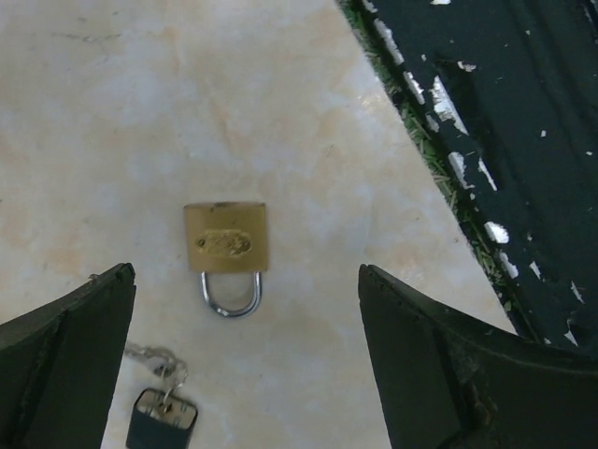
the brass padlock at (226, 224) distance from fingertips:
37 mm.
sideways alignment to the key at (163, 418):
Left: 43 mm.
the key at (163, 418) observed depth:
211 mm.
